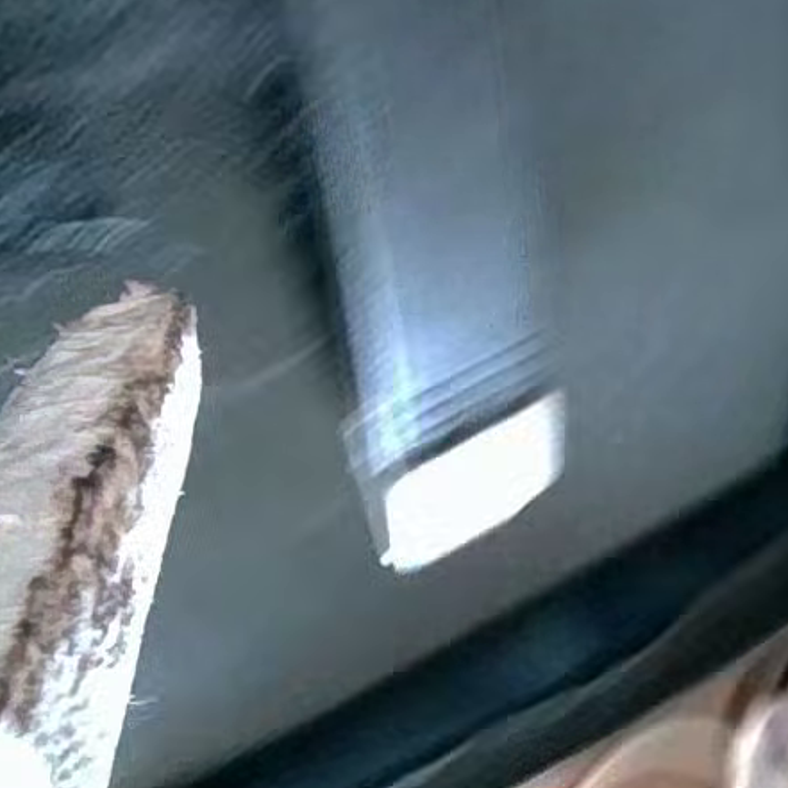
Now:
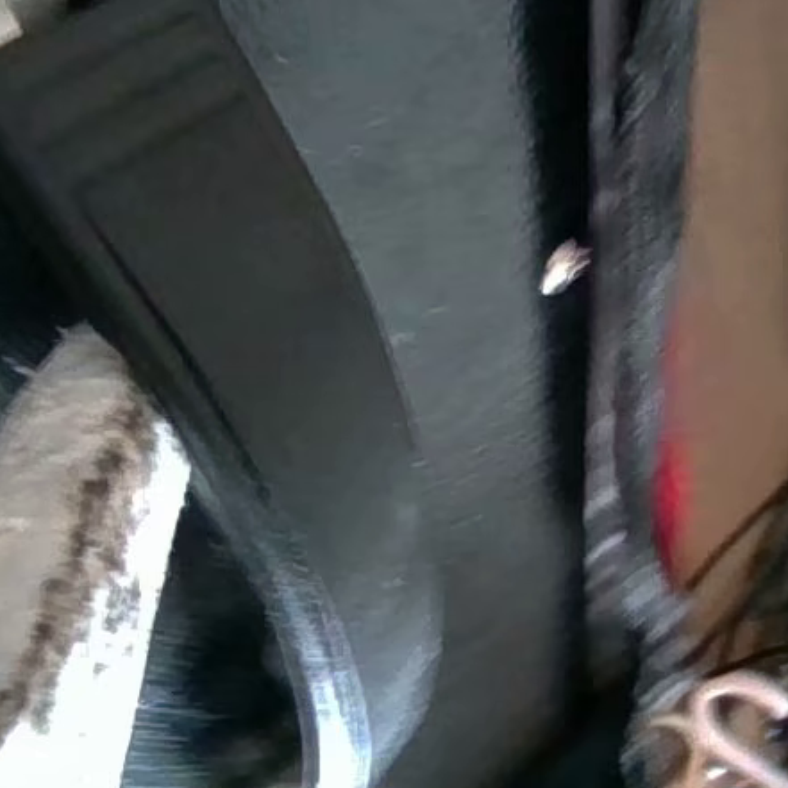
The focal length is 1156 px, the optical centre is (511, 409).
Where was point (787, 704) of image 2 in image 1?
out of view
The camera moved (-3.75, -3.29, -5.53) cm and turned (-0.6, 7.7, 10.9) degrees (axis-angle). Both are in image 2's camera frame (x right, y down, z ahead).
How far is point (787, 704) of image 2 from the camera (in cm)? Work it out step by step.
Match in image 1: out of view, so can't triangulate
Depth by eye ≈ 74.7 cm
